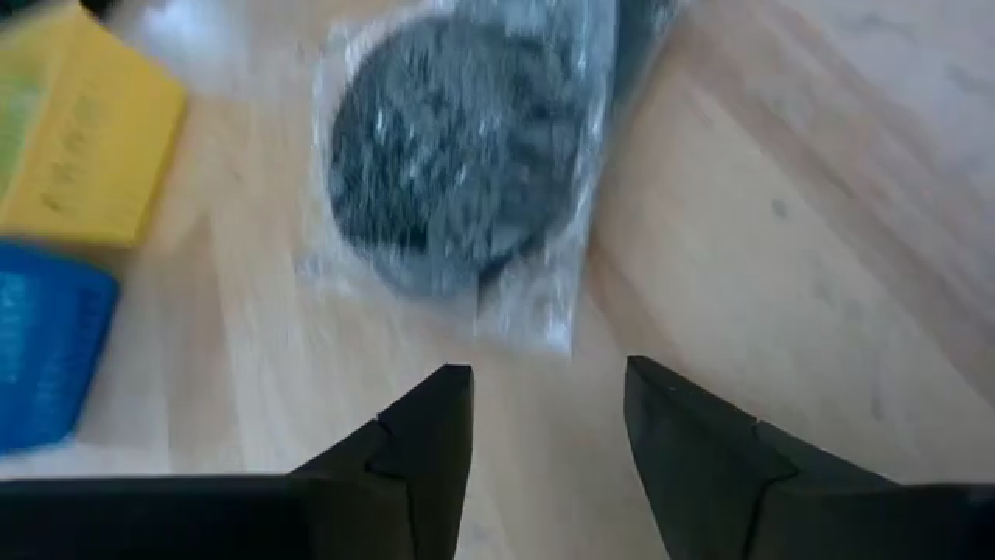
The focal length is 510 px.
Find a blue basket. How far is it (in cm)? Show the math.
Location: (56, 293)
Endpoints: (59, 259), (59, 441)
Size in the image = 441 − 259 = 182 px
True size ≈ 9.1 cm
Depth = focal length × true size ÷ size in the image = 510 × 9.1 ÷ 182 = 25.5 cm
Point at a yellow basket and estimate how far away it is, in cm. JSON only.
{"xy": [90, 101], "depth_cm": 23.5}
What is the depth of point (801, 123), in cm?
10.4
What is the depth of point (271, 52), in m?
0.227
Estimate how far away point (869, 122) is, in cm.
9.7
